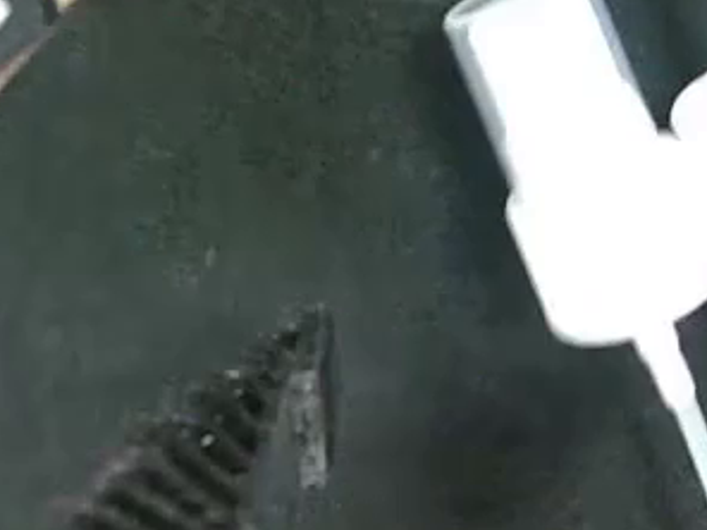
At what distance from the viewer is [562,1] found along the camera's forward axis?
120 millimetres

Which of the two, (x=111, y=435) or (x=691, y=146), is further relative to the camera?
(x=111, y=435)

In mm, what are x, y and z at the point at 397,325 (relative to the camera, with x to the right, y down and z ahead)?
(6, 8, 150)

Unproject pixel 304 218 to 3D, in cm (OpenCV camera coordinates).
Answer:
(-0.6, -0.6, 14.4)

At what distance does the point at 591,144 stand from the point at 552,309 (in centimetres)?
2.2

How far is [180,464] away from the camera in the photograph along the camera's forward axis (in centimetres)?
10.7

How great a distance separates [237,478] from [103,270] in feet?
0.171

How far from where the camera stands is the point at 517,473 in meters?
0.160

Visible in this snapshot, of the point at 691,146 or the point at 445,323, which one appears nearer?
the point at 691,146

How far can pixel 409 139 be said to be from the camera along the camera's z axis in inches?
5.42

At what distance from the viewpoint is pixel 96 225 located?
146 mm

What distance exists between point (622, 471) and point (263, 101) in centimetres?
7.5

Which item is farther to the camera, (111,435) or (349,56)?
(111,435)

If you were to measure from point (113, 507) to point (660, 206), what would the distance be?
0.068 metres

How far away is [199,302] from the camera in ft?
0.493

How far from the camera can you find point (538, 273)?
0.130 m

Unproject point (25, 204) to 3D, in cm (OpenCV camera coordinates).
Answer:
(-4.3, -0.8, 14.5)

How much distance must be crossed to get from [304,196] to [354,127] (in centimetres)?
1.2

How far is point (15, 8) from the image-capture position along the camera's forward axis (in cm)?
13.4

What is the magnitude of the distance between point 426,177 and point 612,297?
2.9 cm

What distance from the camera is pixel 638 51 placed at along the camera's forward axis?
13.1 cm
